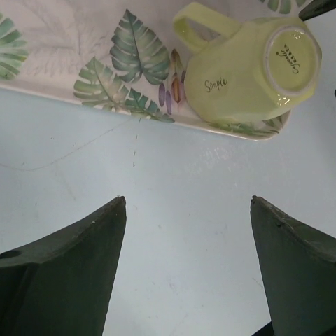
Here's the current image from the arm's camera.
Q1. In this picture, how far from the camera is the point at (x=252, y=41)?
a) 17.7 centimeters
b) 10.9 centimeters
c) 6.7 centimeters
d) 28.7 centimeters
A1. a)

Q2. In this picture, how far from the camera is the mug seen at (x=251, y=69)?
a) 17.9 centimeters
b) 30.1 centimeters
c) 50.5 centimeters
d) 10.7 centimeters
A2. a)

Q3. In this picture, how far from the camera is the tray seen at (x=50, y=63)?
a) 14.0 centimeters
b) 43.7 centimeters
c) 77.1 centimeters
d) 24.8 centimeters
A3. d)

